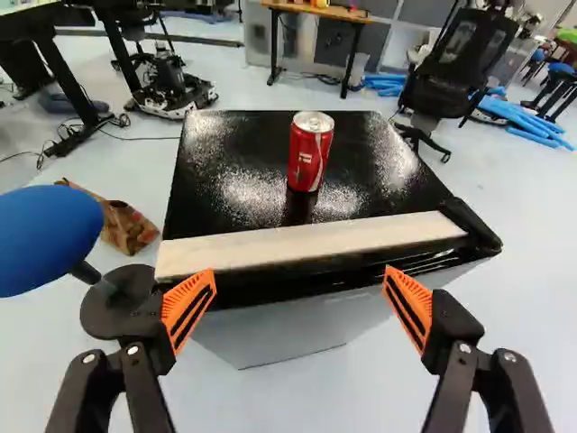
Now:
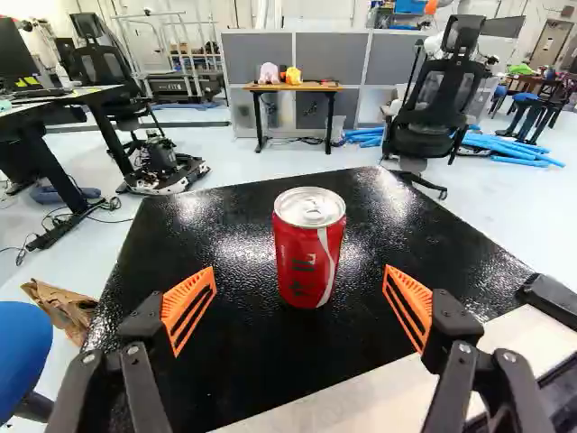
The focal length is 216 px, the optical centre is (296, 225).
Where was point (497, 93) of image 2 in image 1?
[533, 58]
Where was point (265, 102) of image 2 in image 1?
[284, 24]
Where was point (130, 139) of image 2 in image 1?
[135, 50]
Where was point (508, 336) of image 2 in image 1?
[415, 221]
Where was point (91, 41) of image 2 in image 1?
out of view
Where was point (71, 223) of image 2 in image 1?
[84, 134]
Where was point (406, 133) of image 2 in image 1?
[425, 86]
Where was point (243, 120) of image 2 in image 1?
[257, 43]
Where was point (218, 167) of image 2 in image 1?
[227, 96]
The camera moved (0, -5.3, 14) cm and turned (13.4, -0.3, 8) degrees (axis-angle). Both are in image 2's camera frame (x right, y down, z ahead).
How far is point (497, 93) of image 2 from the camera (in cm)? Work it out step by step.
Match in image 1: (533, 58)
Lens distortion: too large to triangulate
Depth by eye ≈ 299.1 cm
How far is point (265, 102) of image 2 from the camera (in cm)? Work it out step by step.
Match in image 1: (284, 24)
Lens distortion: small
Without the rotation = (284, 24) rotated by (-13.4, 0.3, -8) degrees = (267, 105)
Parallax in y = 105 - 102 = 3 px, too small to triangulate
Depth by eye ≈ 275.4 cm
